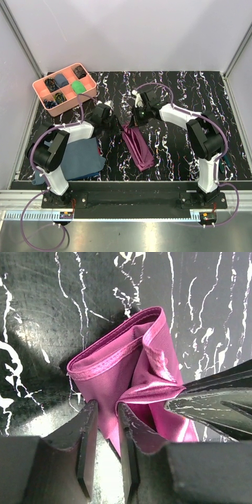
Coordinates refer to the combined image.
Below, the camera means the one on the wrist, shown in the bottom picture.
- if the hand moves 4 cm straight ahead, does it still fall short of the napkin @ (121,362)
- No
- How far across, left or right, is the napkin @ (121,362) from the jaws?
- The arm's lateral step to align the jaws with the napkin @ (121,362) is 0.9 cm right.
